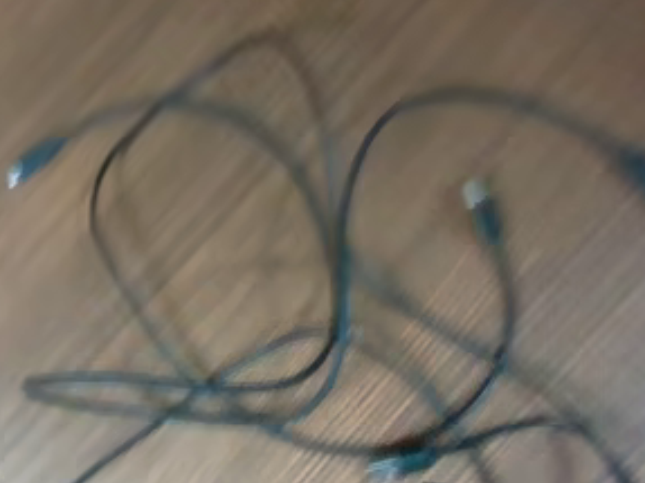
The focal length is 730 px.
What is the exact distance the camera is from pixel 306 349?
37.3 cm

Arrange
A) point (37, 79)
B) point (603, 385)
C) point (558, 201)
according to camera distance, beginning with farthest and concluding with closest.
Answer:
point (37, 79)
point (558, 201)
point (603, 385)

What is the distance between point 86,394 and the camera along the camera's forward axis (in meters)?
0.380

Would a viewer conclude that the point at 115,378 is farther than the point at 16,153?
No

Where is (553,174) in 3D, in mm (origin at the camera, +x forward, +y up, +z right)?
(381, 33, 112)

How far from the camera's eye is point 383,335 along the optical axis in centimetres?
37.0

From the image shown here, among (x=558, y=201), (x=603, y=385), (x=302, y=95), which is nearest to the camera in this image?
(x=603, y=385)

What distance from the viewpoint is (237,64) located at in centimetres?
42.0

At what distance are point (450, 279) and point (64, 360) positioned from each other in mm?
210

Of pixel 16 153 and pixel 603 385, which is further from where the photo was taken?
pixel 16 153

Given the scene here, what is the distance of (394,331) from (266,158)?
0.381ft

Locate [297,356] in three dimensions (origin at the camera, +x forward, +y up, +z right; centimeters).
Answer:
(37.3, -5.8, -1.4)

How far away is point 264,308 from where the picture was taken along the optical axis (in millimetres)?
381

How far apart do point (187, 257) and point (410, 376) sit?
0.132 meters

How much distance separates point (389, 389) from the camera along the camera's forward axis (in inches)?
14.32

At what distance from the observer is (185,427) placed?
370mm

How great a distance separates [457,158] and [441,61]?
0.056 metres

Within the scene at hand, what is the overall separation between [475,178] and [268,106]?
118mm

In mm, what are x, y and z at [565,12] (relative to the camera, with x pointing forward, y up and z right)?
(402, 119, 124)

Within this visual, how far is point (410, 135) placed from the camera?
395 millimetres

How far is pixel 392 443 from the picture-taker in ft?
1.172

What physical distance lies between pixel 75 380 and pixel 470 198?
0.754 ft
